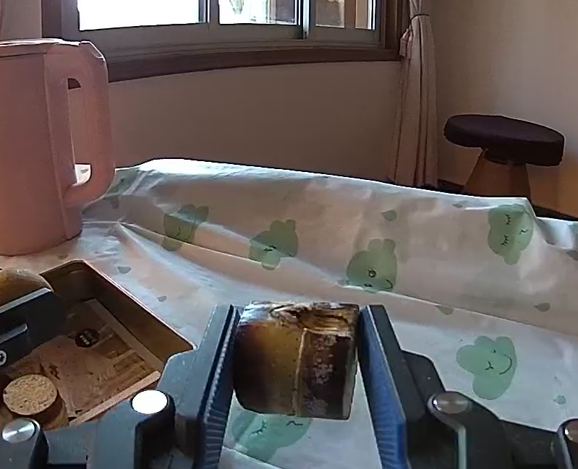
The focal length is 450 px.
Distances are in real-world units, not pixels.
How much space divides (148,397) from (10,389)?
0.18 meters

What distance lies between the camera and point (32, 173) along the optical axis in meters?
0.39

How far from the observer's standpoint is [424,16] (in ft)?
6.62

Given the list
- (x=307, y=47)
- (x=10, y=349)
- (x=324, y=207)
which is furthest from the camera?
(x=307, y=47)

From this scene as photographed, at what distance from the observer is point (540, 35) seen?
1.89 m

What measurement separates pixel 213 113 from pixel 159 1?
1.412 ft

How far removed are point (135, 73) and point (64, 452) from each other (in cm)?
129.8

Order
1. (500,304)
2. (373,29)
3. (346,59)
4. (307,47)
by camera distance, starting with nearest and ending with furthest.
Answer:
(500,304)
(307,47)
(346,59)
(373,29)

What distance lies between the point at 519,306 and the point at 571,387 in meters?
0.09

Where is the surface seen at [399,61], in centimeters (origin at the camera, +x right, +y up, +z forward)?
(58.6, 90.6, 216.7)

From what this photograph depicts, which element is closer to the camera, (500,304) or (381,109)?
(500,304)

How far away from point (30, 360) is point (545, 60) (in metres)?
2.46

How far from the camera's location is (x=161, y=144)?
1342 millimetres

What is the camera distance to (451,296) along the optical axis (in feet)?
1.11

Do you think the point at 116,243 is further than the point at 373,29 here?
No

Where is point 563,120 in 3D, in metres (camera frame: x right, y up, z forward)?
(1.450, 0.579, 1.960)

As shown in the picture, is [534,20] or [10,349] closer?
[10,349]

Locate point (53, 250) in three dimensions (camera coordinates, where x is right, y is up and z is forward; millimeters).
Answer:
(-243, -20, 413)

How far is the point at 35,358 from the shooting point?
26.7 cm

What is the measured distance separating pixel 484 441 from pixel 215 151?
150.8cm

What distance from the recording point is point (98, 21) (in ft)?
3.71

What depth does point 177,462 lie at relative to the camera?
6.9cm

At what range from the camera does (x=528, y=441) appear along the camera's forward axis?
7.0 centimetres
